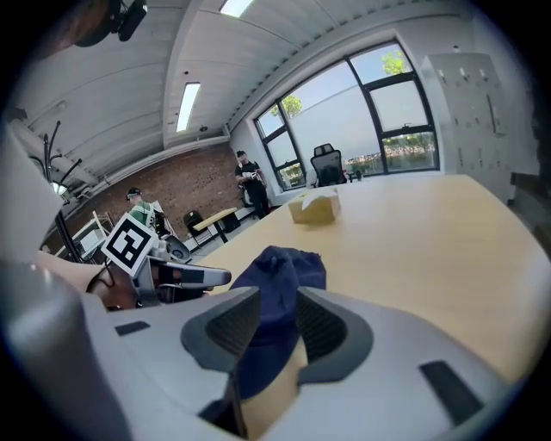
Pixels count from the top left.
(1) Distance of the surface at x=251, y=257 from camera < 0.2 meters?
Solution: no
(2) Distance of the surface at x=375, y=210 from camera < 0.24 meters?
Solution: no
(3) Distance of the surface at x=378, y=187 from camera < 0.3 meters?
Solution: no
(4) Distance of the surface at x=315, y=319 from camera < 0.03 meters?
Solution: no
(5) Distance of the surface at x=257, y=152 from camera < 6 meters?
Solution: yes
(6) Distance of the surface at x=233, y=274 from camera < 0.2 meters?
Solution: no
